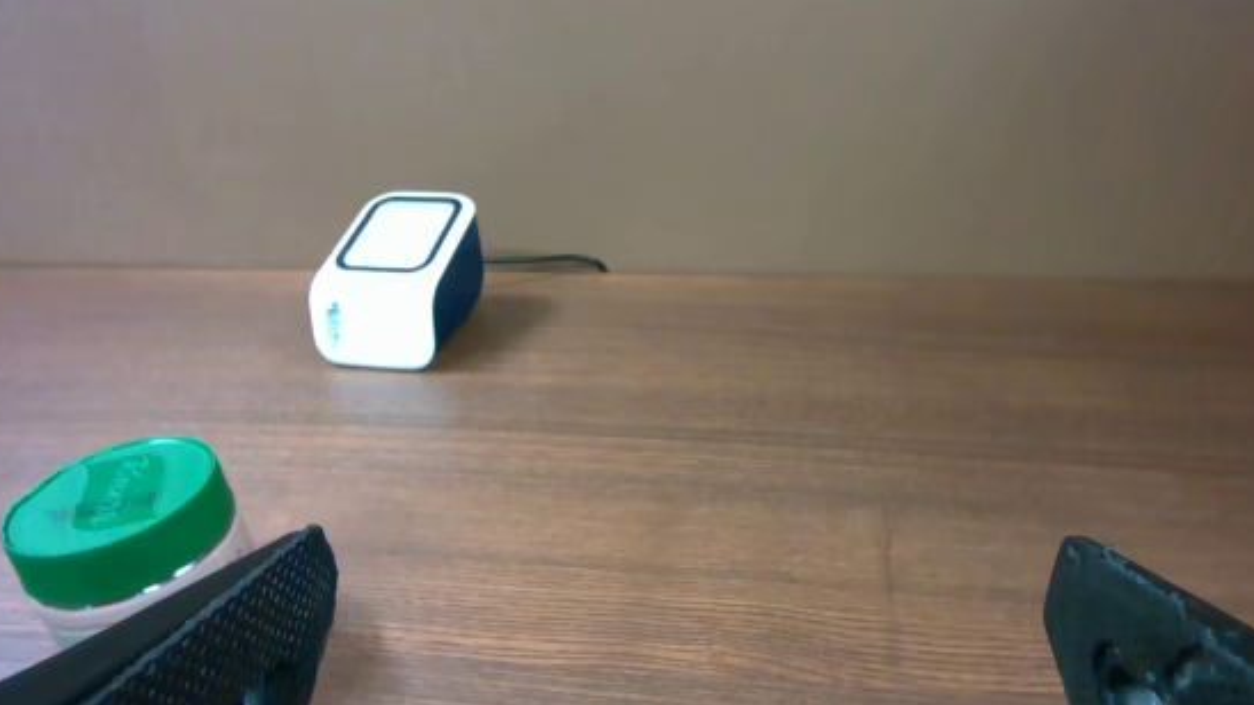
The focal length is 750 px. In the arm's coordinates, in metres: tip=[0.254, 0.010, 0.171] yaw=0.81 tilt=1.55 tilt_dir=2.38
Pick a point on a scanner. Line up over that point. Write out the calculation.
Scanner: at (394, 282)
Going straight down, the gripper lands: below the image
Error right in the image ≈ -0.200 m
Error up in the image ≈ 0.370 m
Image right, in the arm's axes = (cos(yaw), sin(yaw)) = (cos(0.81), sin(0.81)) = (0.689, 0.724)
Image up, in the arm's axes = (-sin(yaw), cos(yaw)) = (-0.724, 0.689)
Move = error right · image right + error up · image up = -0.200 · (0.689, 0.724) + 0.370 · (-0.724, 0.689) = (-0.406, 0.110) m
Goal = tip + move = (0.254, 0.010) + (-0.406, 0.110) = (-0.152, 0.120) m
Distance to move = √((-0.406)² + 0.110²) = 0.421 m
Lined up before the move (within 0.02 m)? 0.421 ≥ 0.02, so no
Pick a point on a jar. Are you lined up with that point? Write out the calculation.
Jar: at (106, 534)
Going straight down, the gripper lands: below the image
Error right in the image ≈ -0.200 m
Error up in the image ≈ 0.116 m
Image right, in the arm's axes = (cos(yaw), sin(yaw)) = (cos(0.81), sin(0.81)) = (0.689, 0.724)
Image up, in the arm's axes = (-sin(yaw), cos(yaw)) = (-0.724, 0.689)
Move = error right · image right + error up · image up = -0.200 · (0.689, 0.724) + 0.116 · (-0.724, 0.689) = (-0.222, -0.065) m
Goal = tip + move = (0.254, 0.010) + (-0.222, -0.065) = (0.032, -0.055) m
Distance to move = √((-0.222)² + (-0.065)²) = 0.231 m
Lined up (within 0.02 m)? 0.231 ≥ 0.02, so no
